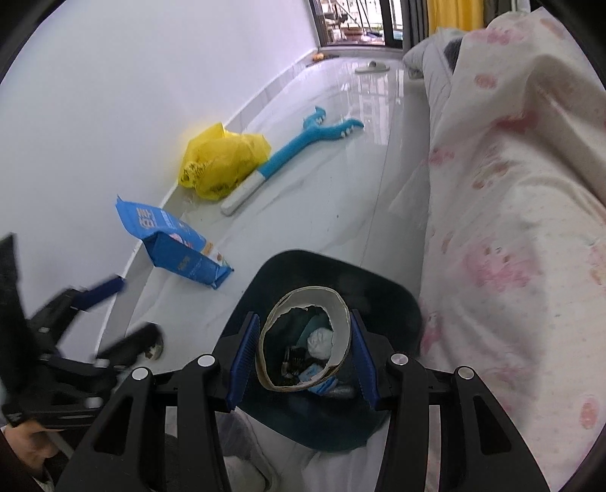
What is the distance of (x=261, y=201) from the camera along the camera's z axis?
0.76m

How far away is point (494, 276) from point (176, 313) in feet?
2.50

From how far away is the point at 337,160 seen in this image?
0.77 meters

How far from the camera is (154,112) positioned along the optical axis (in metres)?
0.58

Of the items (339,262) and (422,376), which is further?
(339,262)

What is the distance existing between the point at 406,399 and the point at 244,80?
1.30 meters

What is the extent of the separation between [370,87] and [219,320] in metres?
1.34

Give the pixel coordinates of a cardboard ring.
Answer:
[303, 343]

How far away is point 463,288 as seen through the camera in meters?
0.16

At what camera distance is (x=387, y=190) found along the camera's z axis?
2.180ft

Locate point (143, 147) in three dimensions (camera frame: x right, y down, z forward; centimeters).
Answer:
(-54.1, -37.0, 59.7)

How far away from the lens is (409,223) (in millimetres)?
597

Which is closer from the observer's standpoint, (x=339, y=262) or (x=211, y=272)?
(x=339, y=262)

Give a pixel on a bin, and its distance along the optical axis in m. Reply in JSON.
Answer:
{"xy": [379, 288], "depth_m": 0.285}

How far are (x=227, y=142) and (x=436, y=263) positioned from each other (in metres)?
0.74

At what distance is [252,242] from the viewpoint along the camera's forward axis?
27.15 inches

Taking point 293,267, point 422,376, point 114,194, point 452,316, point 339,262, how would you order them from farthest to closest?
point 114,194 > point 293,267 > point 339,262 > point 452,316 > point 422,376

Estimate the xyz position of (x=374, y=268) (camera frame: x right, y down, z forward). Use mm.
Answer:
(182, 34, 568)

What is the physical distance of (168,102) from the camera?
60.7 centimetres
